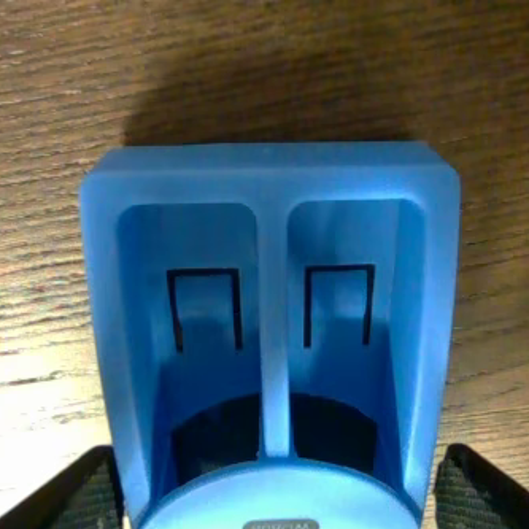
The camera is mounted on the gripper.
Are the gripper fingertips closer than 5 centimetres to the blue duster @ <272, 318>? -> Yes.
